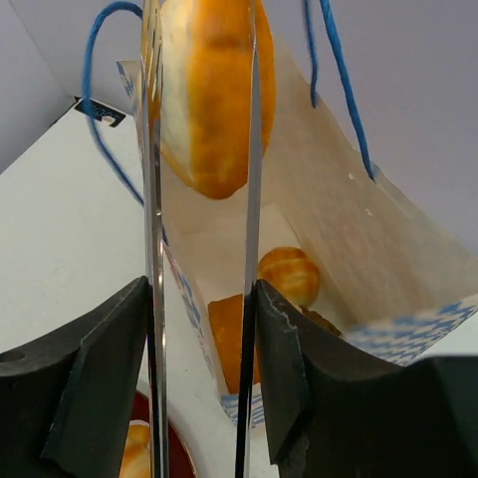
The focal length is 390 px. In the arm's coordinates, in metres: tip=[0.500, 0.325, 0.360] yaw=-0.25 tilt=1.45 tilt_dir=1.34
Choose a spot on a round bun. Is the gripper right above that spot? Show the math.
Round bun: pixel (289, 276)
Where the gripper would land: (254, 419)
Gap right in the image ≈ 0.048 m
Gap up in the image ≈ 0.128 m
Image right, in the arm's axes = (cos(yaw), sin(yaw)) = (cos(-0.25), sin(-0.25)) = (0.969, -0.247)
Image up, in the arm's axes = (-sin(yaw), cos(yaw)) = (0.247, 0.969)
Move = gap right × image right + gap up × image up = 0.048 × (0.969, -0.247) + 0.128 × (0.247, 0.969) = (0.078, 0.112) m
Target = tip + move = (0.500, 0.325) + (0.078, 0.112) = (0.578, 0.437) m
Distance to move = √(0.078² + 0.112²) = 0.136 m
Lined up (within 0.02 m)? 0.136 ≥ 0.02, so no
